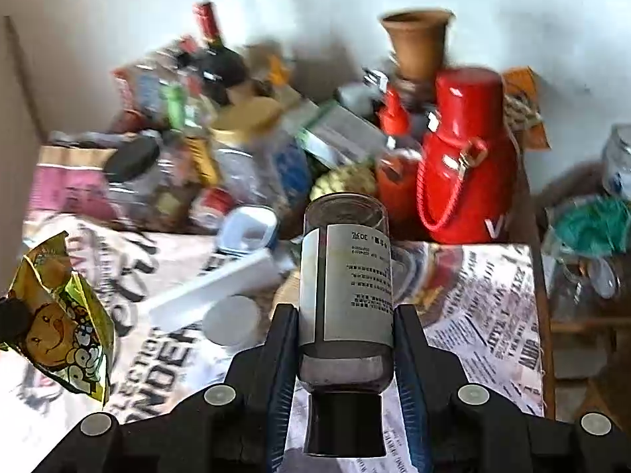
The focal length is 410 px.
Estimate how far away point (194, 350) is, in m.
0.400
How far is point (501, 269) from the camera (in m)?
0.389
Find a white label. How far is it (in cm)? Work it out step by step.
Position in the image: (356, 307)
Endpoints: (301, 283), (390, 285)
Span in pixels = √((390 - 301)² + (285 - 283)²) = 89 px
Physical span ≈ 2.6 cm
Depth = focal length · physical span / span in pixels = 410 · 2.6 / 89 = 12.0 cm
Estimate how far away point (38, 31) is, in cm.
70.4
